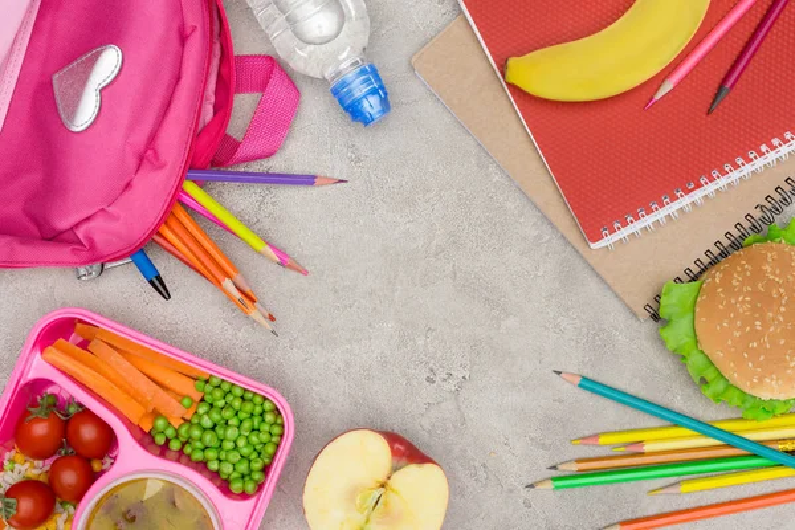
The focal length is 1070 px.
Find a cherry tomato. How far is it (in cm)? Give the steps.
Position in the image: (40, 431)
Edges: (33, 459), (51, 396)
Apparent size = √((51 − 33)² + (459 − 396)²) = 66 px
Physical size ≈ 3.5 cm
Depth = focal length × physical size ÷ apparent size = 1070 × 3.5 ÷ 66 = 56.7 cm
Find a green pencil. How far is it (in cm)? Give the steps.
Position in the image: (652, 472)
Edges: (533, 485), (774, 464)
Apparent size = √((774 − 533)² + (485 − 464)²) = 242 px
Physical size ≈ 13.6 cm
Depth = focal length × physical size ÷ apparent size = 1070 × 13.6 ÷ 242 = 60.1 cm
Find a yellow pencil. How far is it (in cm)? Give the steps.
Position in the image: (241, 228)
Edges: (183, 183), (306, 273)
Apparent size = √((306 − 183)² + (273 − 183)²) = 152 px
Physical size ≈ 8.4 cm
Depth = focal length × physical size ÷ apparent size = 1070 × 8.4 ÷ 152 = 59.1 cm
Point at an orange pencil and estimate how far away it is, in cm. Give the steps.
Position in the image: (212, 249)
Edges: (174, 206), (256, 300)
Apparent size = √((256 − 174)² + (300 − 206)²) = 125 px
Physical size ≈ 6.9 cm
Depth = focal length × physical size ÷ apparent size = 1070 × 6.9 ÷ 125 = 59.1 cm
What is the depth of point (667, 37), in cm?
57.5
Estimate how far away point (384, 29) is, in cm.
60.8
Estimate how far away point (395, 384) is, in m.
0.611
